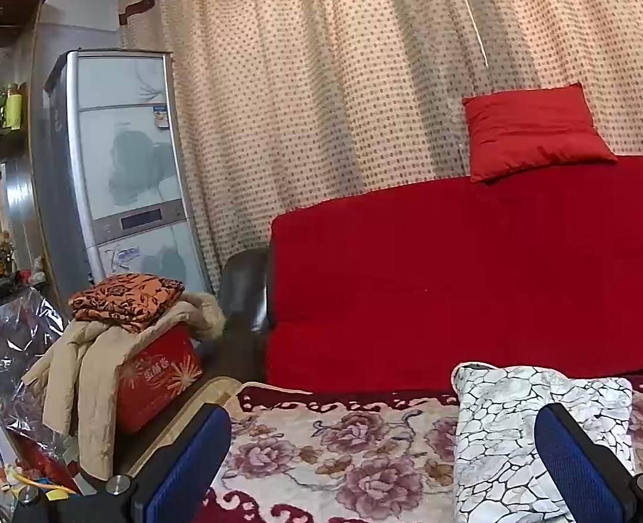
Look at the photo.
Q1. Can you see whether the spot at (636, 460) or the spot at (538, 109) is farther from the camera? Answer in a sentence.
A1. Checking the spot at (636, 460) against the spot at (538, 109), the farther from the camera turns out to be the spot at (538, 109).

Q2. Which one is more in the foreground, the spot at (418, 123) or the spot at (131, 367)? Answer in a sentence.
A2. Between the spot at (418, 123) and the spot at (131, 367), the one that comes first in depth is the spot at (131, 367).

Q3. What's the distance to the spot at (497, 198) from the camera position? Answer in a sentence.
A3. From the viewpoint of this photo, the spot at (497, 198) is 31.8 inches away.

